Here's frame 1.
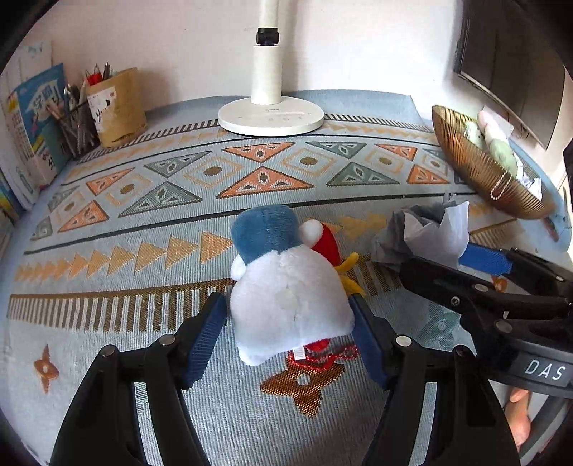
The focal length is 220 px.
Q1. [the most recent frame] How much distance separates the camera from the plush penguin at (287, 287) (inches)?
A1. 3.6 inches

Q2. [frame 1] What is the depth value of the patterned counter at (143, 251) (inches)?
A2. 5.6 inches

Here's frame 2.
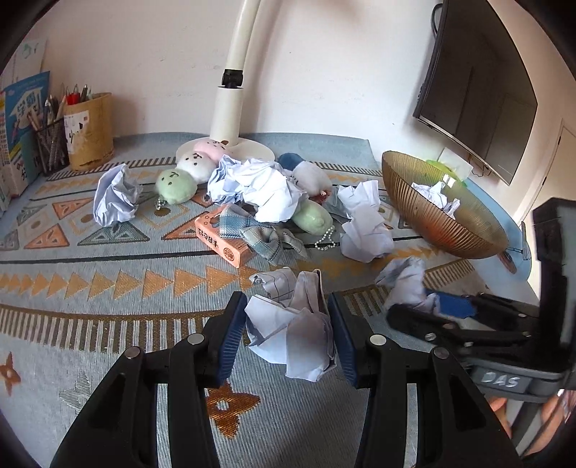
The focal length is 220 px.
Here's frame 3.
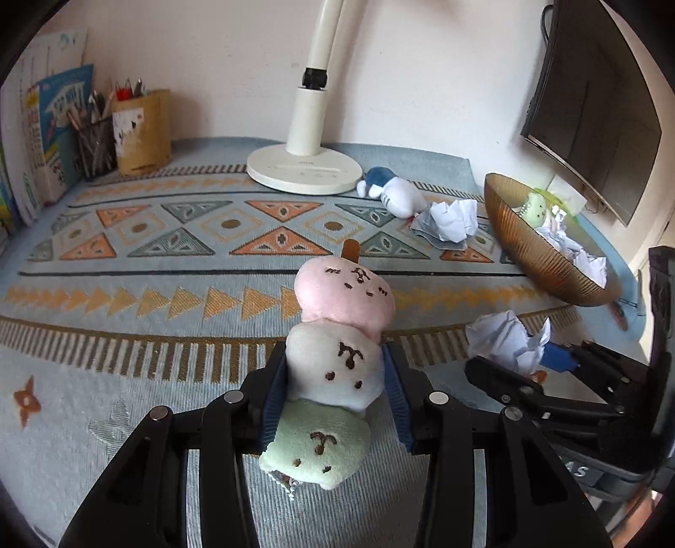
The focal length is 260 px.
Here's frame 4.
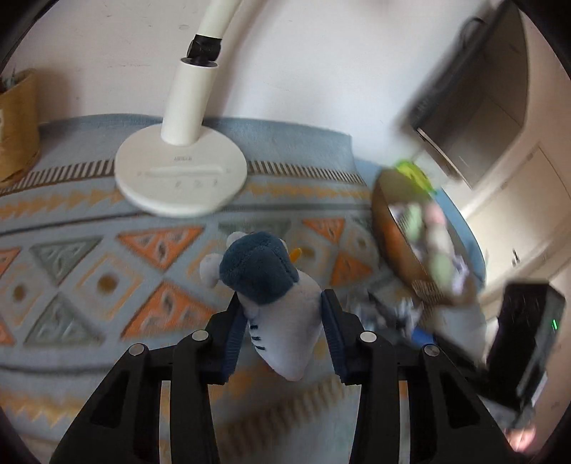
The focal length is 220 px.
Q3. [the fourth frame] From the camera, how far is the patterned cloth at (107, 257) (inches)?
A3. 5.4 inches

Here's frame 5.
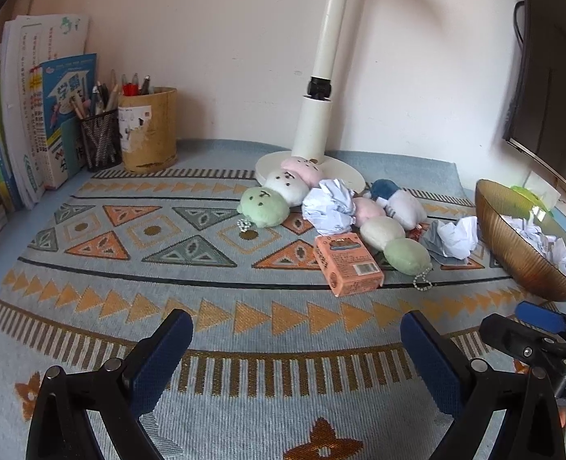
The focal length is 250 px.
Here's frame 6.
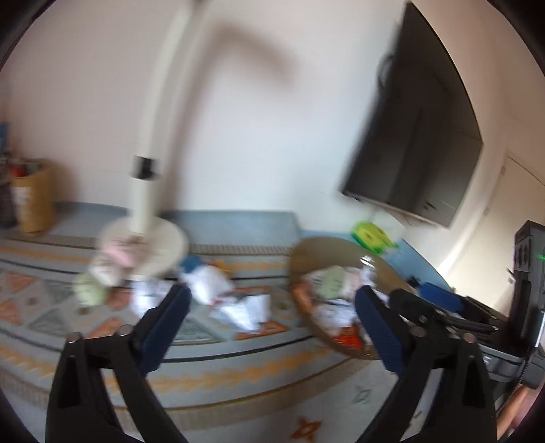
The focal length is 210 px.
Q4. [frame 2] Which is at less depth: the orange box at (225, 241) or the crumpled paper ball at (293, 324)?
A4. The crumpled paper ball

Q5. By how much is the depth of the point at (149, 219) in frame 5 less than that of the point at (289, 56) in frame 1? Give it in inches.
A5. 2.0 inches

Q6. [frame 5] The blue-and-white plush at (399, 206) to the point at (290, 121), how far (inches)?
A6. 9.4 inches

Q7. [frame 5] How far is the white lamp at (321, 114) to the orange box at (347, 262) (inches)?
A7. 8.9 inches

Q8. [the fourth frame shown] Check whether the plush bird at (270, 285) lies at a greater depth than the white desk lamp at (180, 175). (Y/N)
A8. N

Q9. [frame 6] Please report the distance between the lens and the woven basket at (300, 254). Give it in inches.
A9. 14.1 inches

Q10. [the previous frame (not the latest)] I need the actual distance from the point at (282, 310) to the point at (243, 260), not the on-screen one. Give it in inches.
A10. 2.4 inches

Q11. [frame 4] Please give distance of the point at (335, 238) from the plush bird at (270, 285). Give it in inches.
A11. 7.5 inches

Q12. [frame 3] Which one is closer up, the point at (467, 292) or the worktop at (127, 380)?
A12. The worktop at (127, 380)

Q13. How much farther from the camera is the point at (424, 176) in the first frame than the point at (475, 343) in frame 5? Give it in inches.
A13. 2.9 inches

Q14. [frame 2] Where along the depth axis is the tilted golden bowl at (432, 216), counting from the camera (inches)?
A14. 8.7 inches

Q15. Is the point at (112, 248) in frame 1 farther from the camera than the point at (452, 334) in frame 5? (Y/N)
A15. N

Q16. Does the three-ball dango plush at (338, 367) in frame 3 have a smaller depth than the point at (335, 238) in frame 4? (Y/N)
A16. Y

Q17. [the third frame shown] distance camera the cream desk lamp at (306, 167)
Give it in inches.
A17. 12.2 inches

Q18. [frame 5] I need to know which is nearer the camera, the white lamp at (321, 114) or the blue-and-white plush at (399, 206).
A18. The blue-and-white plush

